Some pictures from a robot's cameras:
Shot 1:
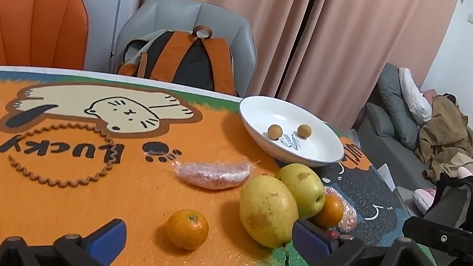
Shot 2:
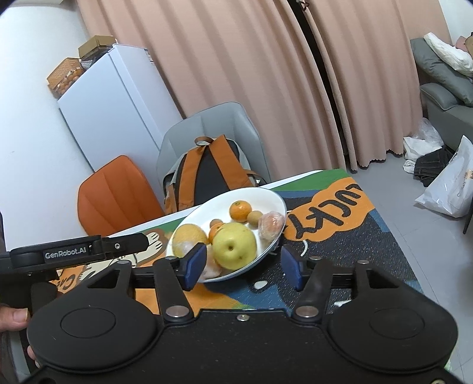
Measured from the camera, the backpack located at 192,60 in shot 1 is 75 centimeters away.
